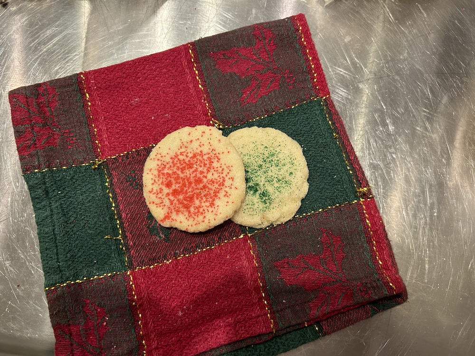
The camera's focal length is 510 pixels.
depth reading for the sugar cookie with green sprinkles at (269, 176):
29.7 cm
the round cookie at (194, 179) camera depth:
29.1 cm
the surface at (358, 10) observed depth:
34.4 cm
the surface at (419, 104) distance to camera:
33.1 cm
